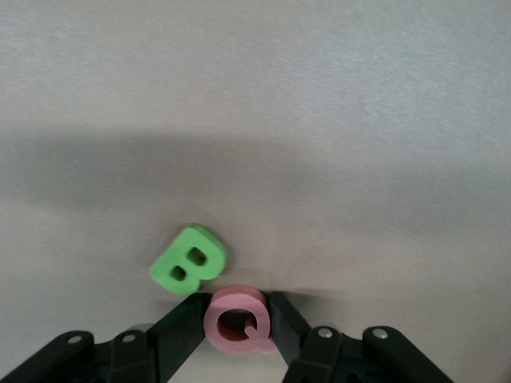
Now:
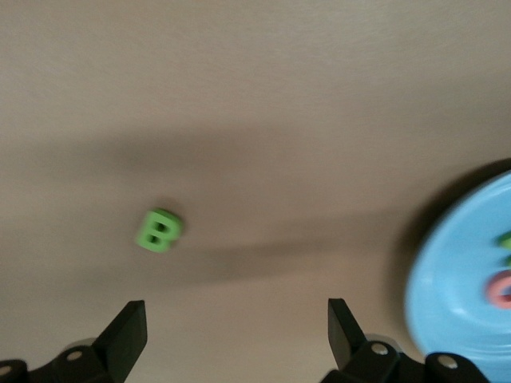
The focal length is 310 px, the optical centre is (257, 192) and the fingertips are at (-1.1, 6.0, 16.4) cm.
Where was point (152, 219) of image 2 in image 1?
[188, 242]
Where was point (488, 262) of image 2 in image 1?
out of view
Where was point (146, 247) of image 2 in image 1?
[162, 283]
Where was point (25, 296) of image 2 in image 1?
out of view
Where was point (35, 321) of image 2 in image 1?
out of view
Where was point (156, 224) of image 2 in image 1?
[191, 250]
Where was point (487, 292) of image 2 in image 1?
out of view
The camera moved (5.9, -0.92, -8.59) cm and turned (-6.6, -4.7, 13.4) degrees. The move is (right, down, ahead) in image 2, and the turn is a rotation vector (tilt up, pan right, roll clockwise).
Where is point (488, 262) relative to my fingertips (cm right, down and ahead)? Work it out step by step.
Match in image 1: out of view, so can't triangulate
Estimated depth ≈ 23.7 cm
Right of the camera ≈ 17.9 cm
Down from the camera ≈ 5.4 cm
Offset = (right, down, depth) - fingertips = (17.9, 5.4, 23.7) - (-1.1, 6.0, 16.4) = (19.0, -0.6, 7.3) cm
Between the fingers? no
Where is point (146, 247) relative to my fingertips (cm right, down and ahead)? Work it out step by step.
Match in image 1: (162, 283)
Lens distortion: small
Corrected for the turn = (162, 283) rotated by (6.6, 4.7, -13.4) degrees = (210, 260)
Shift in x = 210 - 146 = 64 px
Pixels from centre = 210 - 257 = -47 px
Depth = (focal length · move right - pixels from centre · move ahead) / shift = (310 · 5.9 - (-47) · (-8.59)) / 64 = (1829 - 403.73) / 64 = 1425.27 / 64 = 22.3 cm
Right of the camera = (x - centre x) · depth / focal length = (146 - 257) · 22.3 / 310 = -8.0 cm
Down from the camera = (y - centre y) · depth / focal length = (247 - 192) · 22.3 / 310 = 4.0 cm
Offset = (right, down, depth) - fingertips = (-8.0, 4.0, 22.3) - (-1.1, 6.0, 16.4) = (-6.9, -2.0, 5.9) cm
Between the fingers? no
